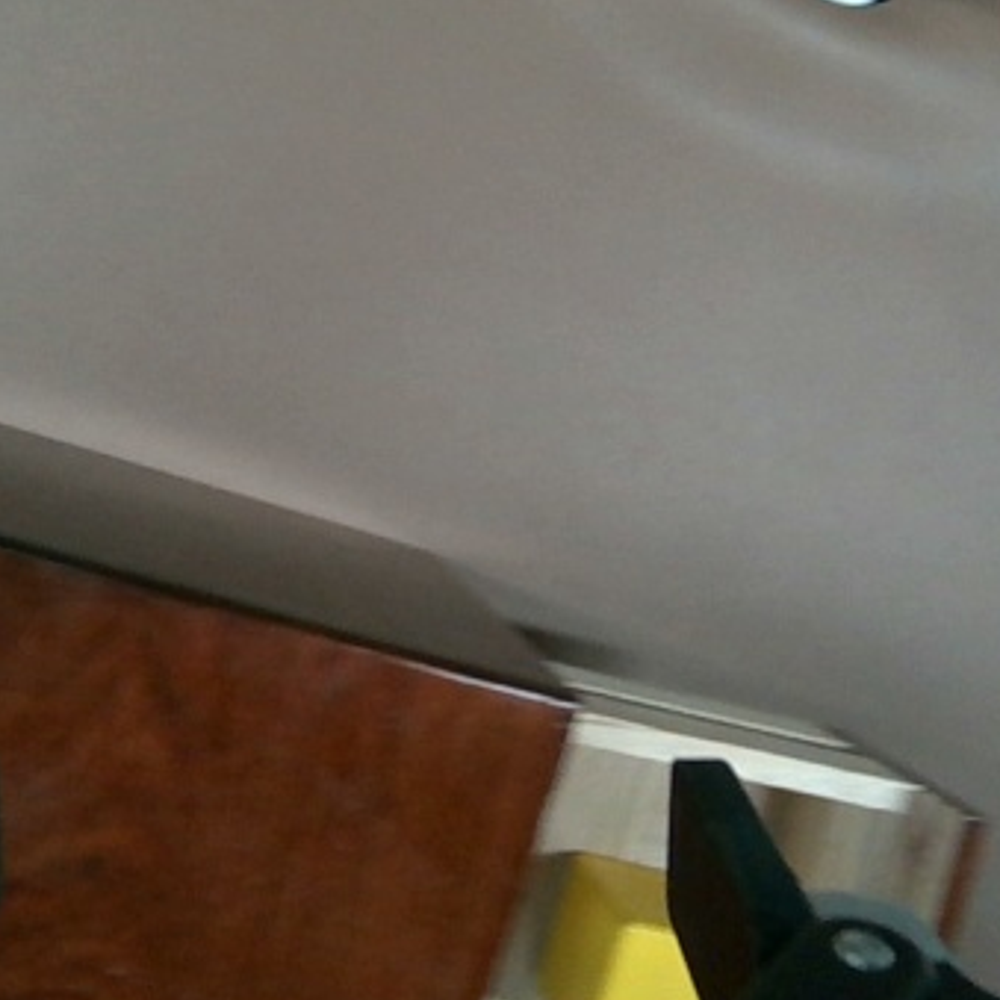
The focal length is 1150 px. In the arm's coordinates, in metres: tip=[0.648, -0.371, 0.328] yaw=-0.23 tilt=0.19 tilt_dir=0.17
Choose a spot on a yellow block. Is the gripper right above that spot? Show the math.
Yellow block: at (615, 983)
Going straight down, the gripper lands at: (276, 630)
Offset right in the image ≈ 0.103 m
Offset up in the image ≈ -0.123 m
Image right, in the arm's axes = (cos(yaw), sin(yaw)) = (cos(-0.23), sin(-0.23)) = (0.974, -0.228)
Image up, in the arm's axes = (-sin(yaw), cos(yaw)) = (0.228, 0.974)
Move = offset right * image right + offset up * image up = 0.103 * (0.974, -0.228) + (-0.123) * (0.228, 0.974) = (0.072, -0.143) m
New position = tip + move = (0.648, -0.371) + (0.072, -0.143) = (0.720, -0.514) m
Length of the move = sqrt(0.072^2 + (-0.143)^2) = 0.160 m
Lined up (within 0.02 m)? 0.160 >= 0.02, so no
